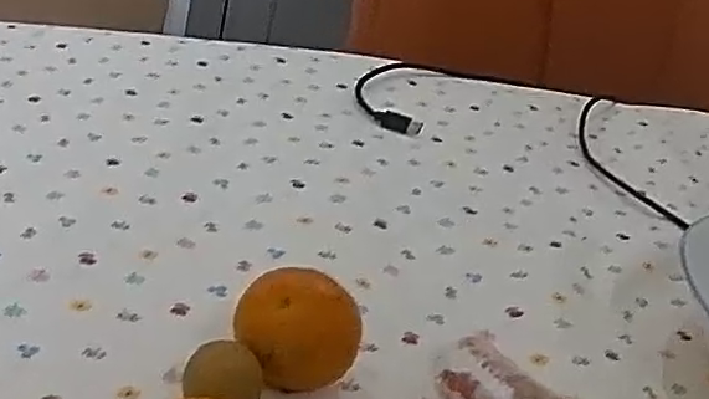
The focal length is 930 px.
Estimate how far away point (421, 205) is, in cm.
44.6
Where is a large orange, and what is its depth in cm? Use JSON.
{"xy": [294, 316], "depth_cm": 29.5}
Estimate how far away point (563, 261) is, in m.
0.421
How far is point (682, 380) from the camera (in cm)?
35.3
